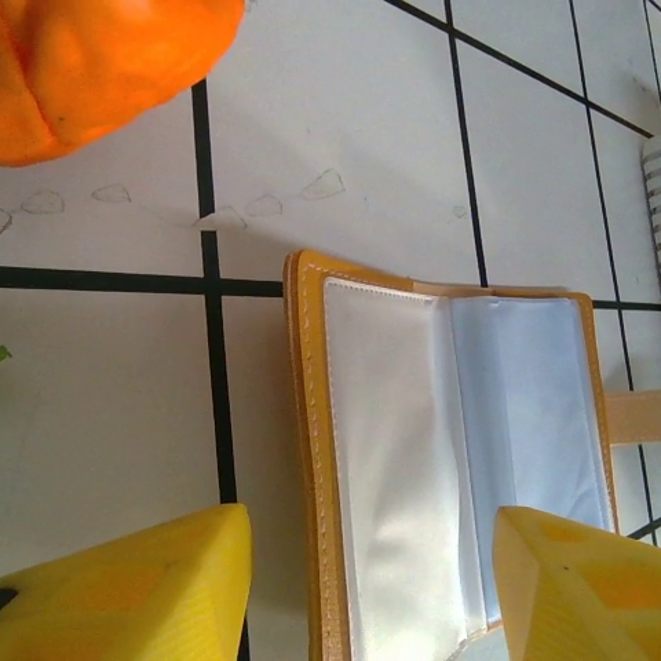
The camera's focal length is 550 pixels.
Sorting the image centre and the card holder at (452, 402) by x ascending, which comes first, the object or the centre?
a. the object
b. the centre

b

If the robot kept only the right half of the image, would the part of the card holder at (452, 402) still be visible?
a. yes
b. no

a

